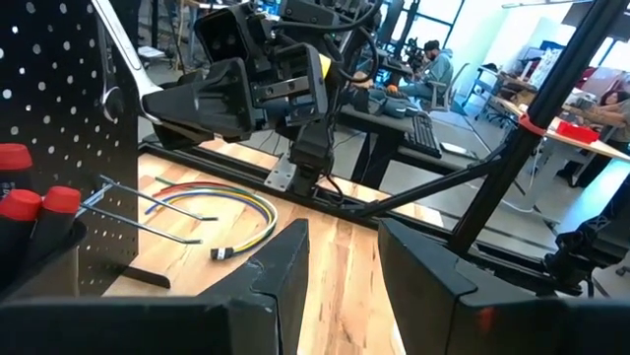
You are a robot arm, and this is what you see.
Query: Which way must you shift to be aligned with the screwdriver at (16, 162): left or right?
Result: left
Query: After going 4 inches forward, am I still short of the screwdriver at (16, 162)? True or false?
Result: false
